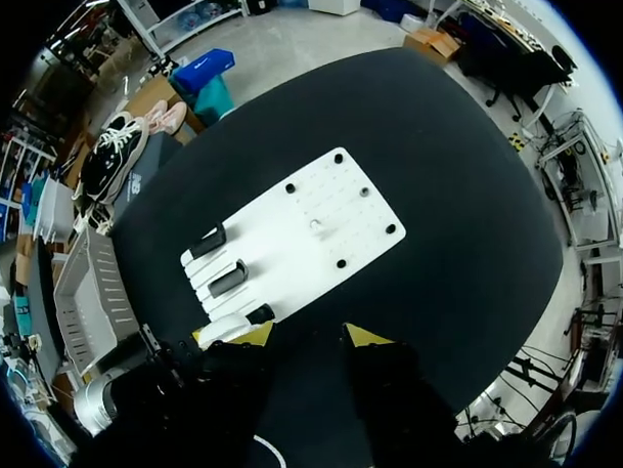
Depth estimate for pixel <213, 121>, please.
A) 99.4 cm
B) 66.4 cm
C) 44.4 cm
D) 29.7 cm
A

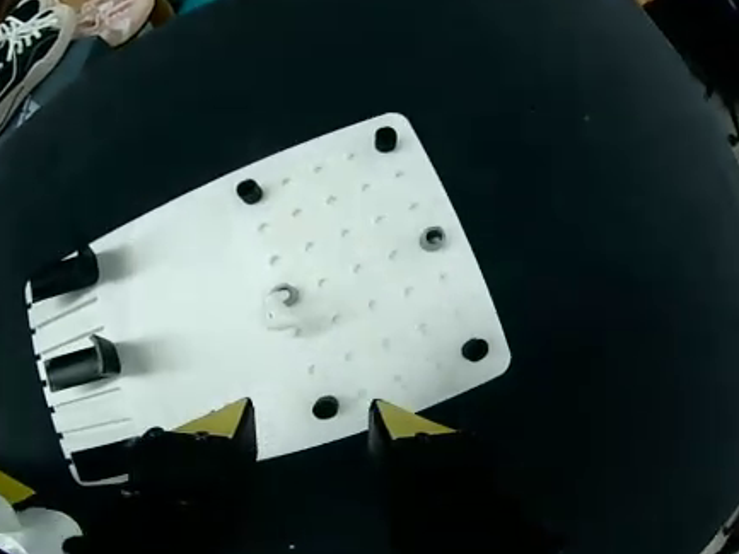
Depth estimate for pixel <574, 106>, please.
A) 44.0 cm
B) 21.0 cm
B

